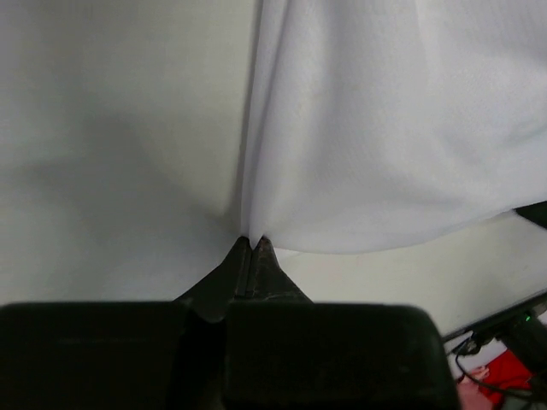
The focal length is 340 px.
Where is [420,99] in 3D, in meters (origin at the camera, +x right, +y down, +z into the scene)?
(0.065, -0.046, 0.140)

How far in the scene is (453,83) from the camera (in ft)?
0.466

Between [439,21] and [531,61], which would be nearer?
[439,21]

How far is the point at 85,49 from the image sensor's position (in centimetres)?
8.2

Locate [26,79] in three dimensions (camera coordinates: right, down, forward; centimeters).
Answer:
(-5.9, -3.2, 8.1)

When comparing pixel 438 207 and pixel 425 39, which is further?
pixel 438 207

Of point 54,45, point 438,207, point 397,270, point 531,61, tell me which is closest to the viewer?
point 54,45

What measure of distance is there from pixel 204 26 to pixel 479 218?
0.686ft

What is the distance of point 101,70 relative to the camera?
0.283 feet

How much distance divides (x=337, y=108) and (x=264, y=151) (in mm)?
32

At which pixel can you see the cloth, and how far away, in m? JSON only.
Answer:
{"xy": [385, 128], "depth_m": 0.139}

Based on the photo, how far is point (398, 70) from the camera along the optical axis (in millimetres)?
126

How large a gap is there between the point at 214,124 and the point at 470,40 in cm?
10.7

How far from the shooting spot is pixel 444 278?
0.935 feet

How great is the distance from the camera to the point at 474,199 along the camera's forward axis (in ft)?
0.666

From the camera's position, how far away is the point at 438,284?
289mm

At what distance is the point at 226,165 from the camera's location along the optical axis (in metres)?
0.121
